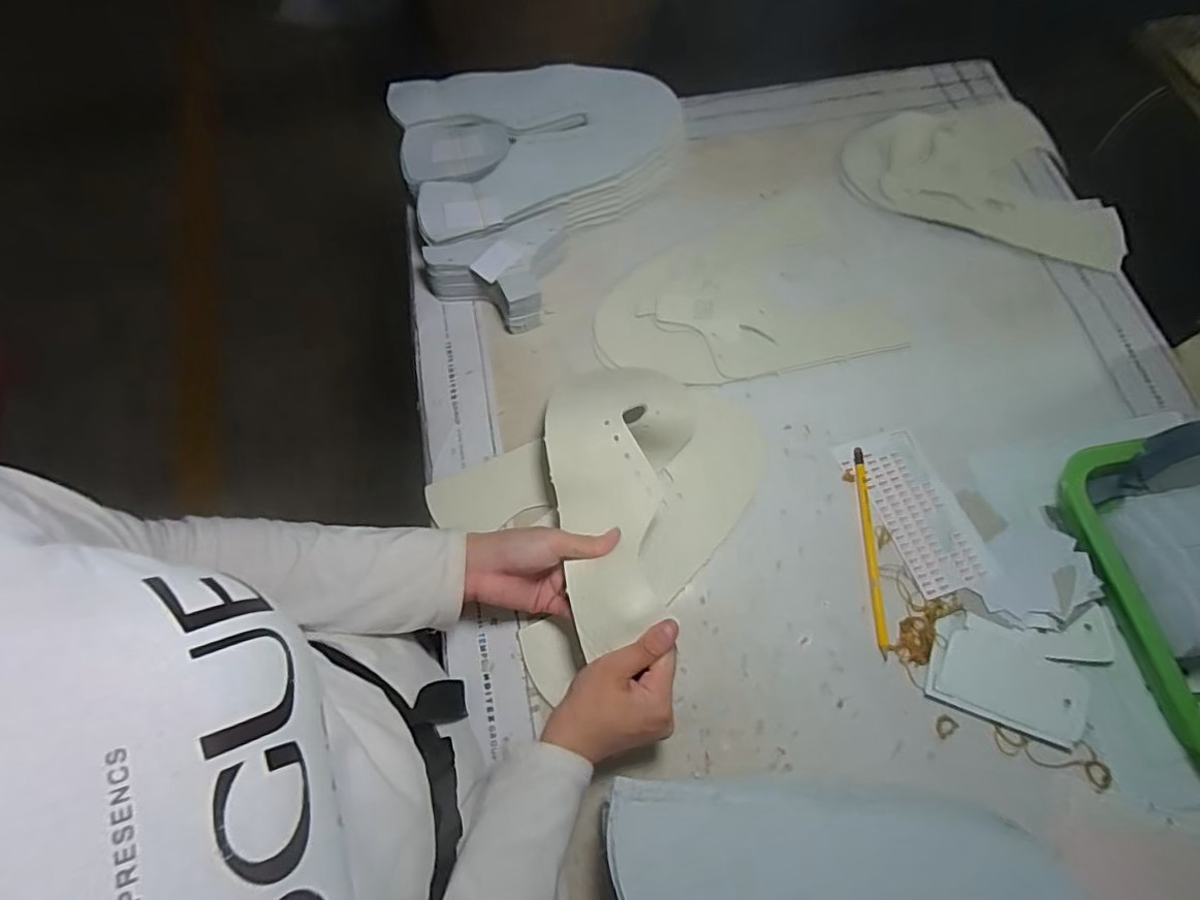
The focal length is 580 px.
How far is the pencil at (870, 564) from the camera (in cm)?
49.8
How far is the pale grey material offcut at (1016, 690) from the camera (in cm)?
45.4
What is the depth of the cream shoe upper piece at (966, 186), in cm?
64.0
